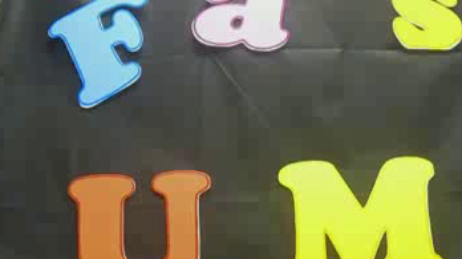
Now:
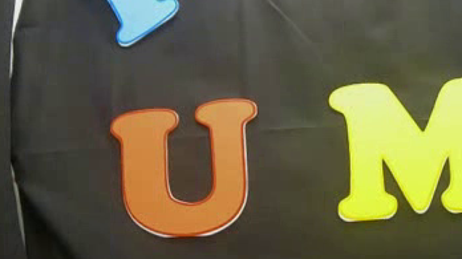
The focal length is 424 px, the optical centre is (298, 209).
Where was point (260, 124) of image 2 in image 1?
[213, 196]
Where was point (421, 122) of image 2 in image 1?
[362, 199]
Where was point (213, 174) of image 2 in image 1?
[167, 241]
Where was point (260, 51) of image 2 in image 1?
[216, 124]
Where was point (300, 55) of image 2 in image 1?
[253, 130]
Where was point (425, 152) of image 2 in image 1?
[365, 226]
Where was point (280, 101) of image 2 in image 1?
[233, 175]
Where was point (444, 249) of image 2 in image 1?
out of view
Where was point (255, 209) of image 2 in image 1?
out of view
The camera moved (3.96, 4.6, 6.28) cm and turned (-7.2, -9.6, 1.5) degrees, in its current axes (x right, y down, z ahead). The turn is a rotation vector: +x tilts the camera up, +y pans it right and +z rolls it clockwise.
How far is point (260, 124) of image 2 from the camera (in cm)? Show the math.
Match in image 1: (213, 196)
Lens distortion: too large to triangulate
Depth: about 79.3 cm
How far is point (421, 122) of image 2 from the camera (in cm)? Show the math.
Match in image 1: (362, 199)
Lens distortion: too large to triangulate
Depth: about 76.7 cm
